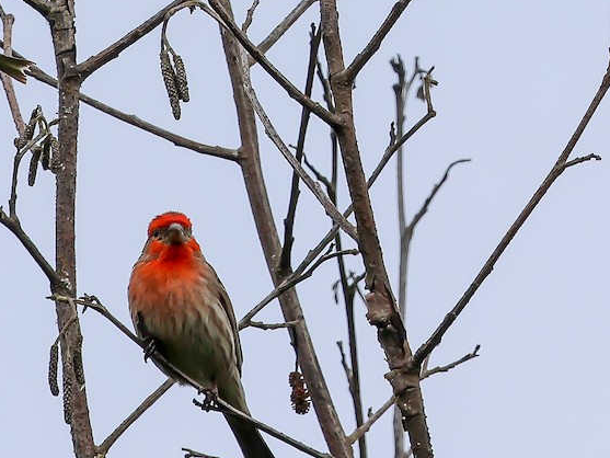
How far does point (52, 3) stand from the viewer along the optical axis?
920 centimetres

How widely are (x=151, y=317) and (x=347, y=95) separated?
7834 millimetres

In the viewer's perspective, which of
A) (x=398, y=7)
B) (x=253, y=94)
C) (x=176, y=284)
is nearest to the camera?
(x=398, y=7)

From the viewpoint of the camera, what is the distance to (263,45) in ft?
36.9

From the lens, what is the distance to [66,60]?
29.9 ft

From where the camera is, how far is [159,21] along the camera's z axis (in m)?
8.62

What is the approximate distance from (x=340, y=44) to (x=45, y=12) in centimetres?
199

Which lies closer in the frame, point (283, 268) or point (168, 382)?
point (168, 382)

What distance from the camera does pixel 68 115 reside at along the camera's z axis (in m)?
8.88

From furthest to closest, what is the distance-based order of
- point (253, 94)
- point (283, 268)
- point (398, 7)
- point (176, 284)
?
point (176, 284)
point (283, 268)
point (253, 94)
point (398, 7)

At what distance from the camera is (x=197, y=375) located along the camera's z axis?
51.3ft

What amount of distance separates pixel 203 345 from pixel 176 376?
5508 millimetres

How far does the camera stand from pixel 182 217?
51.3 ft

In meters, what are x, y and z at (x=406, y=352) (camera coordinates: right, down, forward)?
(0.25, 0.31, 7.43)

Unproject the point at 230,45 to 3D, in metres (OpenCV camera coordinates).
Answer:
(-0.30, -0.75, 12.19)

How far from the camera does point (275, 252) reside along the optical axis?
39.9 feet

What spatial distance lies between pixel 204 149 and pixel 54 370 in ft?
11.8

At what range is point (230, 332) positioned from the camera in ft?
50.5

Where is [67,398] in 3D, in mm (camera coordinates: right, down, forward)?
(-666, 474, 8375)

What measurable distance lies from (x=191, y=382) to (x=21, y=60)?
5466 millimetres

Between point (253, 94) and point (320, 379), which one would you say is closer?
point (253, 94)

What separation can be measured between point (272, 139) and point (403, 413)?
1.60m
